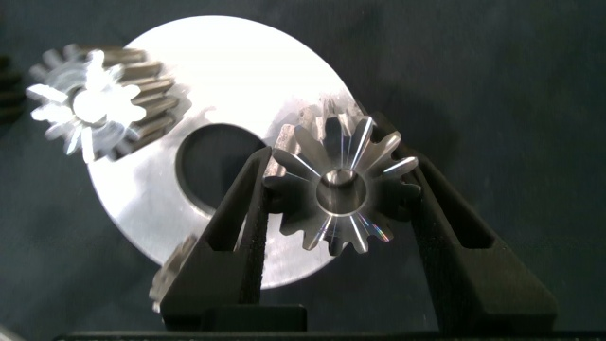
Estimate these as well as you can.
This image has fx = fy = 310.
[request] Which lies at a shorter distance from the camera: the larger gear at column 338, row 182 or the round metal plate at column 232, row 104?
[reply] larger gear
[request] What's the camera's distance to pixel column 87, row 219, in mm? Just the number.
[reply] 170
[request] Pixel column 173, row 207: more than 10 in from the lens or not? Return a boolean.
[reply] false
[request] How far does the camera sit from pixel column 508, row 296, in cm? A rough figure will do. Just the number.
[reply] 7
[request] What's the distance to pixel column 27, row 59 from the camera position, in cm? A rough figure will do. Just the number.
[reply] 14
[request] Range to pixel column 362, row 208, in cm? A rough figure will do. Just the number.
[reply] 10
